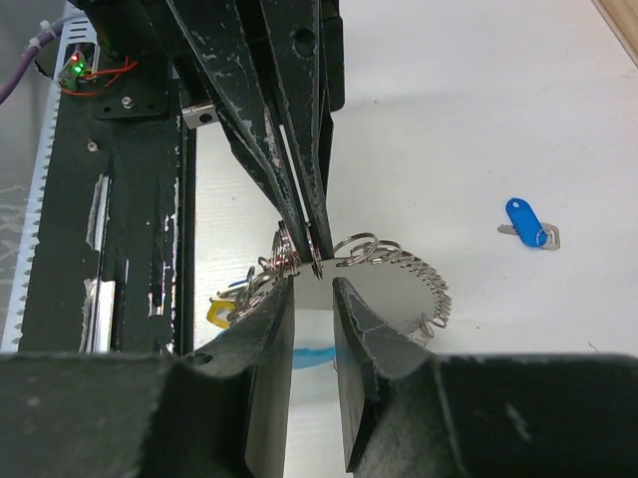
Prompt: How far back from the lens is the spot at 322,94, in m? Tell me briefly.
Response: About 0.141 meters.

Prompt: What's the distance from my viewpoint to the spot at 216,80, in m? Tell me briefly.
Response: Maybe 0.129 meters.

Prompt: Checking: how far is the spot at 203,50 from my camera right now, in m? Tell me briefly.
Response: It's about 0.125 meters away.

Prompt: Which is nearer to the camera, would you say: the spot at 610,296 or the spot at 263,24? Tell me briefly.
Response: The spot at 263,24.

